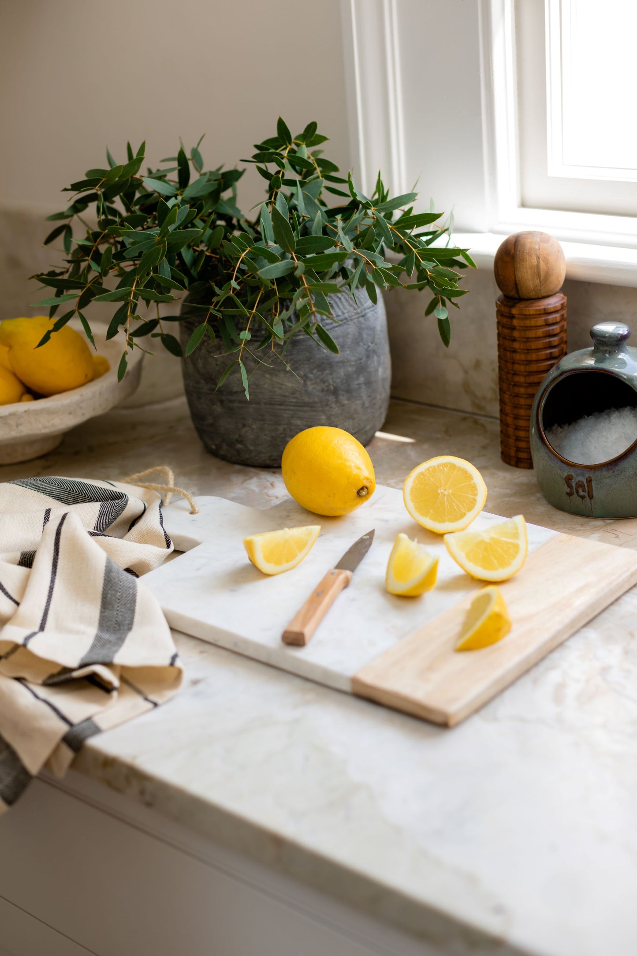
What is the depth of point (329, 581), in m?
0.788
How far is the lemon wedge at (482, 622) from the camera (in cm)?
70.7
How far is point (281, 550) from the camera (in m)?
0.864
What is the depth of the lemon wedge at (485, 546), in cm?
81.3
